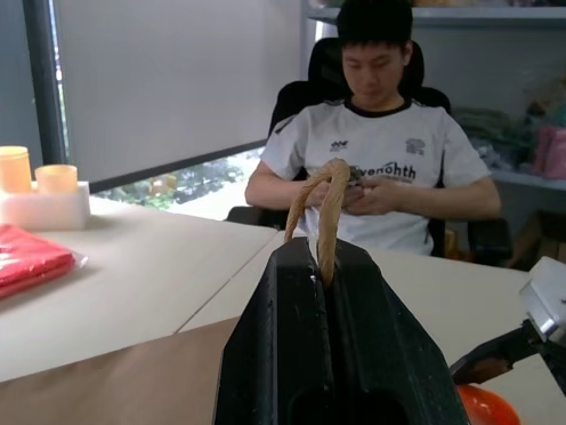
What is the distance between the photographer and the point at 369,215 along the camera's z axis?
1.06 m

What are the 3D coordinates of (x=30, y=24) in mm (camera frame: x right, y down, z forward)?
(-532, -396, 934)

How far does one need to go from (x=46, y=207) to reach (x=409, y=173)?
2.527ft

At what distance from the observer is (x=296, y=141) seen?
45.20 inches

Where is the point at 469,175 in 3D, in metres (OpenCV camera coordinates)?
(0.429, -0.087, 1.063)

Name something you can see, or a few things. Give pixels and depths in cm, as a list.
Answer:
- handle [326,206]: 8.3 cm

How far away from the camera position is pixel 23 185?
0.68 metres

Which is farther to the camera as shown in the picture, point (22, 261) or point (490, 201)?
point (490, 201)

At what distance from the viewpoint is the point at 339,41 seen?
3.670 ft

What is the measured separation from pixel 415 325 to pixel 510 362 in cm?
27.4

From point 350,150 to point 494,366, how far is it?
0.83m

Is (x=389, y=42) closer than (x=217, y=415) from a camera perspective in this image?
No

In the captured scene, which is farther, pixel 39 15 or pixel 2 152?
pixel 39 15

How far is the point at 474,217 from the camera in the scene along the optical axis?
1.05 metres

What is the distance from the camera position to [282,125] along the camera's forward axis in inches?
46.76

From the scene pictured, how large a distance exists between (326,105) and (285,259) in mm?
1129

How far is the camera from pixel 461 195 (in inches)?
40.67

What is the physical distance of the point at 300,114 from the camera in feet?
3.83
